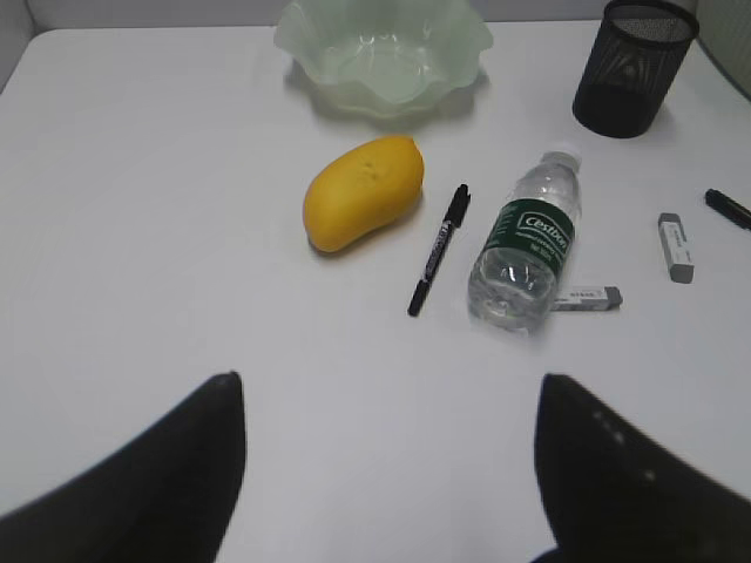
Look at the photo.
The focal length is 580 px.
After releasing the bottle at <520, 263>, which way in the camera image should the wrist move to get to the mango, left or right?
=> left
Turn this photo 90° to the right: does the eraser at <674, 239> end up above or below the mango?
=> below
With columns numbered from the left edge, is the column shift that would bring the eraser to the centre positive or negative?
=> negative
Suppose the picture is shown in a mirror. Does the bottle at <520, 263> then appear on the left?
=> yes
